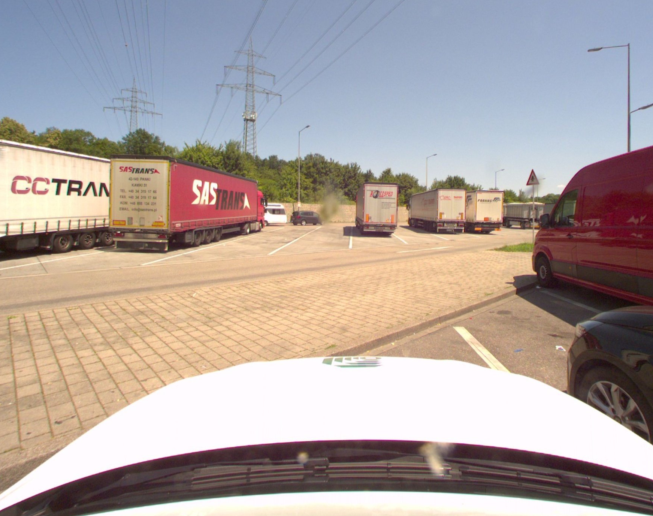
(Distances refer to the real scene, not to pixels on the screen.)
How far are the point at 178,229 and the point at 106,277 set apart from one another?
6079mm

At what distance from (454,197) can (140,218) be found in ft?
81.0

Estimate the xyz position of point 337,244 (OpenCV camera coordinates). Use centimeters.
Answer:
(72, -82, 2115)

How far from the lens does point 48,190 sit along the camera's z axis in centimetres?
1425

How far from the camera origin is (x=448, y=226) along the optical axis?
3145cm

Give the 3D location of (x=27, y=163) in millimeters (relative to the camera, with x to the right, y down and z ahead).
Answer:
(-10560, -3352, 13283)

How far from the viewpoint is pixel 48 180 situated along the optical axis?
14130 millimetres

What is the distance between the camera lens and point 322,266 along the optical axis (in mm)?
11476

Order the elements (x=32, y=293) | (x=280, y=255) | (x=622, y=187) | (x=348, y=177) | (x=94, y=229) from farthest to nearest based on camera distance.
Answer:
1. (x=348, y=177)
2. (x=94, y=229)
3. (x=280, y=255)
4. (x=32, y=293)
5. (x=622, y=187)

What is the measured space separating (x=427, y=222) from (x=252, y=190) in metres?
18.2

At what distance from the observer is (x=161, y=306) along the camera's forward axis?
235 inches

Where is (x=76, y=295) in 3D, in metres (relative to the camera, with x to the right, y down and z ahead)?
(-4.87, 0.69, 7.55)

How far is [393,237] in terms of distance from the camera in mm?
26854

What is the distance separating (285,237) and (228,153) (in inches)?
939

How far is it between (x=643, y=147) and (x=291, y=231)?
27559 millimetres

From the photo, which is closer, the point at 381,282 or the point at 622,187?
the point at 622,187

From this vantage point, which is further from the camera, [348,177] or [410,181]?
[410,181]

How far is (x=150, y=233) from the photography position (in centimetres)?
1698

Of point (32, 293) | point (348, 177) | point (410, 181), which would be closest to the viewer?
point (32, 293)

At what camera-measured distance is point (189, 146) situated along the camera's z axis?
4370cm

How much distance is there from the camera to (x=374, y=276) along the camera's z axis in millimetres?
8670

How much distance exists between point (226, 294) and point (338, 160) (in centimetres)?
5368

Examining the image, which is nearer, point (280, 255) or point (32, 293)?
point (32, 293)
